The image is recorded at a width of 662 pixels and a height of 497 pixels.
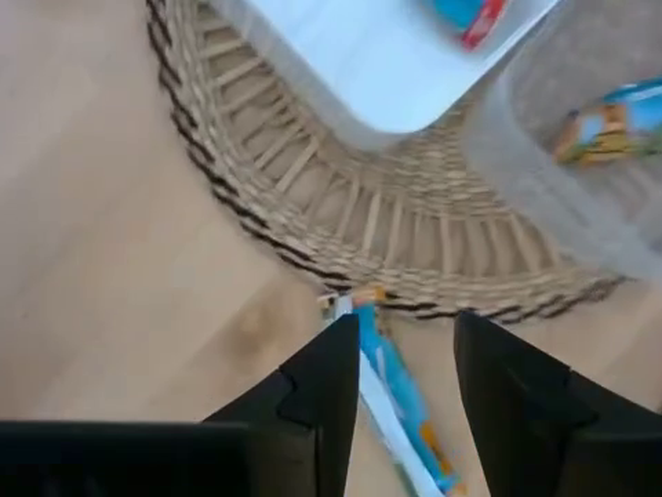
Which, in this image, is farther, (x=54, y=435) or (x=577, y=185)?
(x=577, y=185)

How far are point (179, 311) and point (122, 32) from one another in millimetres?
164

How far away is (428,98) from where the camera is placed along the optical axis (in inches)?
10.39

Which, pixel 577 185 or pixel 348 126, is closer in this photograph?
pixel 348 126

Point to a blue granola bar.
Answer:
(388, 401)

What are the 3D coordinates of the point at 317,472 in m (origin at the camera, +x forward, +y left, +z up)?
(0.061, 0.002, -0.031)

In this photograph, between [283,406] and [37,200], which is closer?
[283,406]

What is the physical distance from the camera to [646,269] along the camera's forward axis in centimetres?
27.7

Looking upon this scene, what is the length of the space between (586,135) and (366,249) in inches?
5.68

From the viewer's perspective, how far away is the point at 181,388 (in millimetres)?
260

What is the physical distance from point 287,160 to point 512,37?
136 mm

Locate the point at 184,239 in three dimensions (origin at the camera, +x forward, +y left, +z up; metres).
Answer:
(0.262, 0.084, 0.005)

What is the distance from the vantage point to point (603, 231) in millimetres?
275

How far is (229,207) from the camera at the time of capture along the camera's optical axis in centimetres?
26.3

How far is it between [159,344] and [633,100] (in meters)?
0.308

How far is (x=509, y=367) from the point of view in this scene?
7.1cm

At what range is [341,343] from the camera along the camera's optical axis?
84 millimetres

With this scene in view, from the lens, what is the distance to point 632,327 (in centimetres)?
27.9
